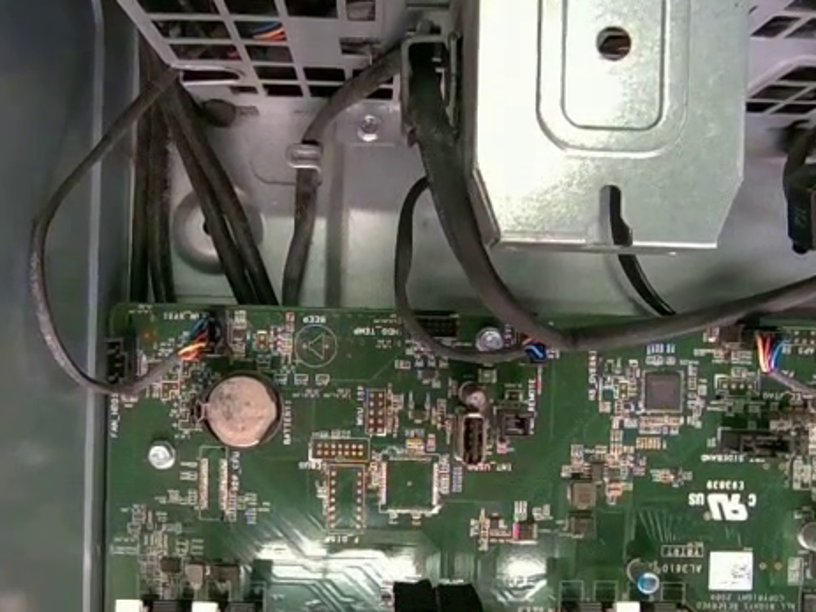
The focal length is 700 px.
From where this photo was taken, how far away is the grey metal cage? Answer in a sentence.

In this image, the depth of the grey metal cage is roughly 122 mm.

Can I get the width of the round battery? Answer in a sentence.

To grasp the round battery, the gripper must open about 22 mm.

What's the z-distance of the round battery from the camera? Answer in a sentence.

From the lens, the round battery is about 197 mm away.

